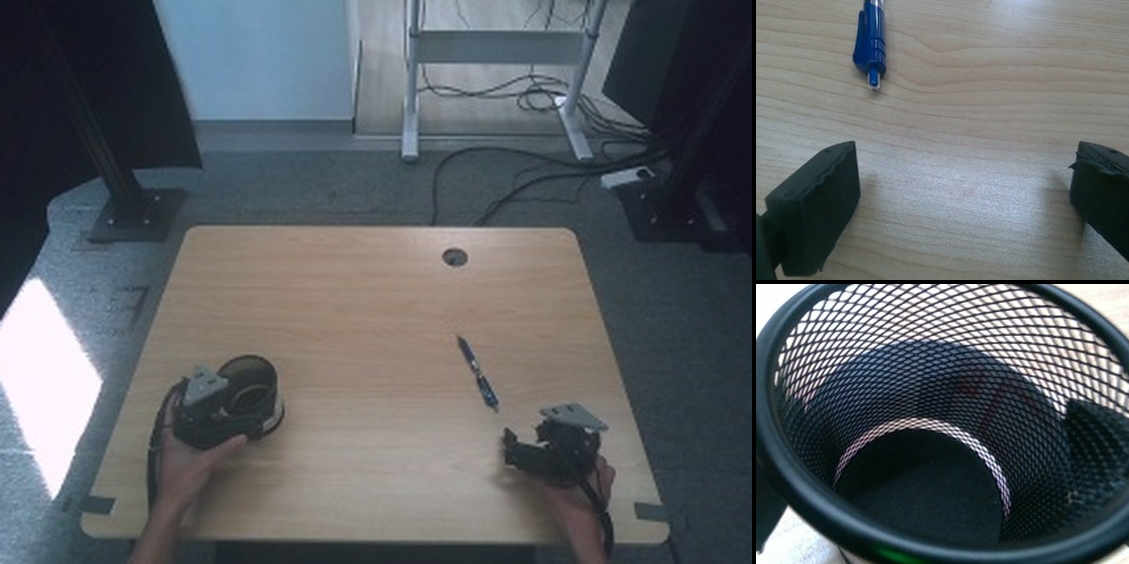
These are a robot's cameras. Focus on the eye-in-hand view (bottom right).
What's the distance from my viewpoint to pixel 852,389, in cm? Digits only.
11.2
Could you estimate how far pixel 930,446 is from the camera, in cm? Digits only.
14.7
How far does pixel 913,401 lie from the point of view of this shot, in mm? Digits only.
137
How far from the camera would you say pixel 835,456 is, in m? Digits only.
0.120
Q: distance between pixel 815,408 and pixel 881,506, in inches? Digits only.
2.1
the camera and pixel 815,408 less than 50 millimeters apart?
No.
